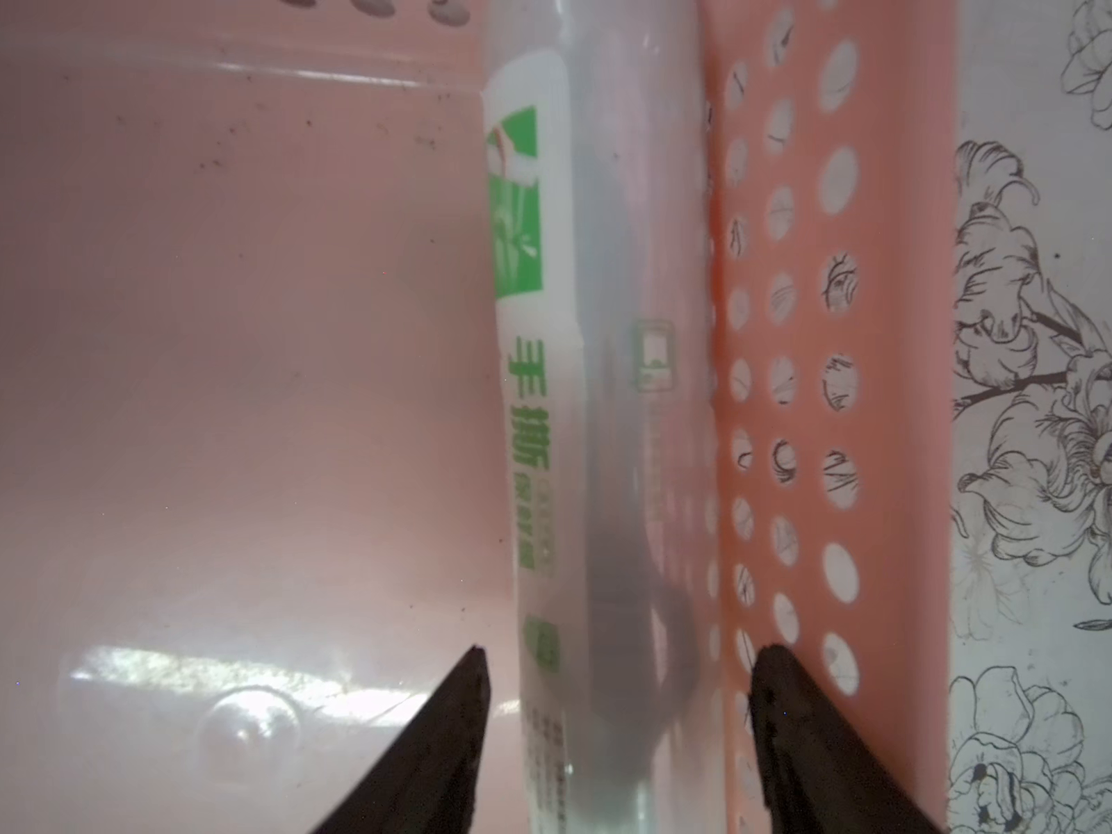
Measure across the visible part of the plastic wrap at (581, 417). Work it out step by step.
Physical span ~ 4.2 cm
Opposite edges: (504, 420), (711, 413)
Span in the image = sqrt((711 - 504)**2 + (420 - 413)**2) = 207 px
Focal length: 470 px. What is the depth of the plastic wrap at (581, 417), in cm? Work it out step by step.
Distance = focal length * physical span / span in the image = 470 * 4.2 / 207 = 9.5 cm
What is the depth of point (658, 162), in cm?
8.7
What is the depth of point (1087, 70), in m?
0.169
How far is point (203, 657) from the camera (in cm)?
11.6
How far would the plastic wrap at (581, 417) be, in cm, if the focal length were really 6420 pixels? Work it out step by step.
Distance = focal length * physical span / span in the image = 6420 * 4.2 / 207 = 130.3 cm
